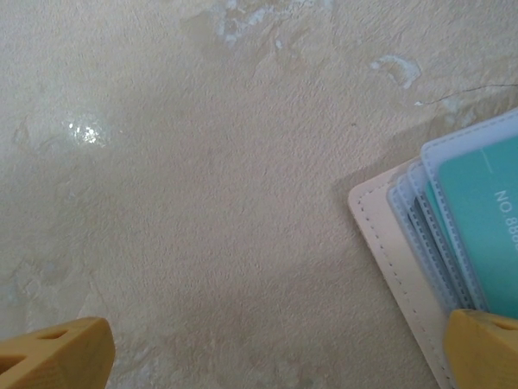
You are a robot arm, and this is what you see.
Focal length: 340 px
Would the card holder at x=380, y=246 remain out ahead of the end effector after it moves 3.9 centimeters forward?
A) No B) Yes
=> A
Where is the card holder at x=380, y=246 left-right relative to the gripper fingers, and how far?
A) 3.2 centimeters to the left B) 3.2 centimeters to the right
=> B
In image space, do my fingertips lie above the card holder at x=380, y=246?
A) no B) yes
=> A
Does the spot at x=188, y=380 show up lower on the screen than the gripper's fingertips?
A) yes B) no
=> A
